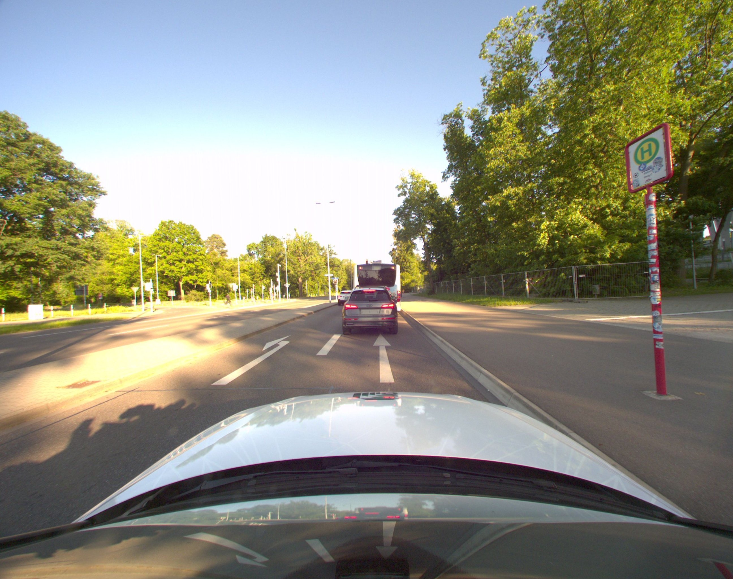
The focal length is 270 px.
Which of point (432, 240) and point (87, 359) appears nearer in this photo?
point (87, 359)

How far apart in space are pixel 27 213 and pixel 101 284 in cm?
6197

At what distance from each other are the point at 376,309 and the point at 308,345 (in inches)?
95.5

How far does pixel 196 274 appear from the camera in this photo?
241 feet

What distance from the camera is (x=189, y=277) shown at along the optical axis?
69.2 metres

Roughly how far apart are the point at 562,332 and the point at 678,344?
6.75 ft

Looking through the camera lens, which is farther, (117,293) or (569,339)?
(117,293)

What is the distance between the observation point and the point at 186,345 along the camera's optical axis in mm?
7242

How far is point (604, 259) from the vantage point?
15964 mm

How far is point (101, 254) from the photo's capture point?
31312 millimetres

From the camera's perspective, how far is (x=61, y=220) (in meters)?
27.5

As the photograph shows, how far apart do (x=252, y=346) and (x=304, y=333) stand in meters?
2.33

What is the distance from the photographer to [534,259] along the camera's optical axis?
67.1ft

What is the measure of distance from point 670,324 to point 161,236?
86.9 metres

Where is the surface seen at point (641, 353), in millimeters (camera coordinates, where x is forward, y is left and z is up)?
(4812, -4729, -1133)

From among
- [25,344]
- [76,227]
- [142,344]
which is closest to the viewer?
[142,344]

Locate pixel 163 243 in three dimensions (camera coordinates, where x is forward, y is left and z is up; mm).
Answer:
(66194, 50205, 10511)

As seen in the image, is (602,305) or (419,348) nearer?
(419,348)

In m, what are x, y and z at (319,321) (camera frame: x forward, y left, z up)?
(13.55, 2.56, -1.63)

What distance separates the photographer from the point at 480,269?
2693 centimetres

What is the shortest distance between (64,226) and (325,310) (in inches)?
1066

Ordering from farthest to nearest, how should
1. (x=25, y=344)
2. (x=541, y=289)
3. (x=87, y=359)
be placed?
(x=541, y=289) → (x=25, y=344) → (x=87, y=359)

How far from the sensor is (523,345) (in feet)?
19.7
